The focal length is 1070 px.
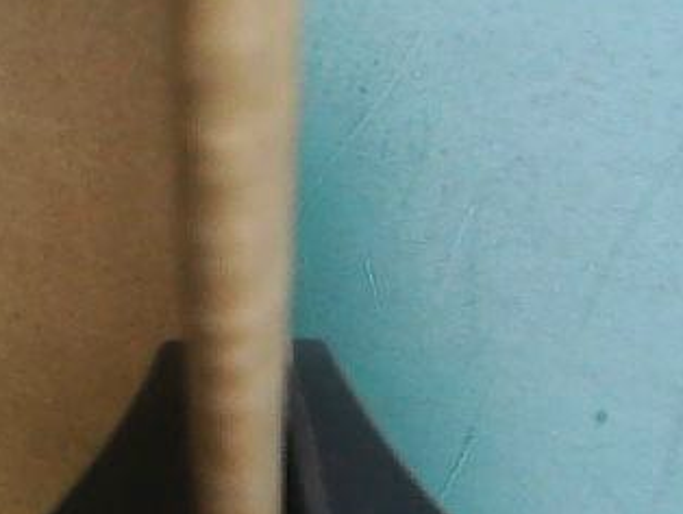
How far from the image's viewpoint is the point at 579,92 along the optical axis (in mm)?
335

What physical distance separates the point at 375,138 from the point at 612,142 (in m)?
0.071

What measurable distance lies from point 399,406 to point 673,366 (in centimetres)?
7.8

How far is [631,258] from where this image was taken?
0.330 metres

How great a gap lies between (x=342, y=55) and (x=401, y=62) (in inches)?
0.73

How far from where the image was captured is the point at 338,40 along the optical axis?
0.339m

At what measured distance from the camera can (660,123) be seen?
0.334m

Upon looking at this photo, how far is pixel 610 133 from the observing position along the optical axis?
33.4cm

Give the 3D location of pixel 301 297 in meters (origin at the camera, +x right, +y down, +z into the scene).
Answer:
(-0.012, 0.012, 0.331)

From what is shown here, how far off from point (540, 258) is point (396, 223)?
4.3cm

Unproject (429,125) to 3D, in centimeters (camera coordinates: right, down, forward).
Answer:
(2.7, -4.1, 33.5)

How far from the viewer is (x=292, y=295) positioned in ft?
1.083

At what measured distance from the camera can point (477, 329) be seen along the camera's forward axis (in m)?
0.328

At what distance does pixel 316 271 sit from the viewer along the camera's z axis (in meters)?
0.331

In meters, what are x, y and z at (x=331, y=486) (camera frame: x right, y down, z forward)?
(-0.001, 0.019, 0.091)

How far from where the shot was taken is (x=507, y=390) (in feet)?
1.069
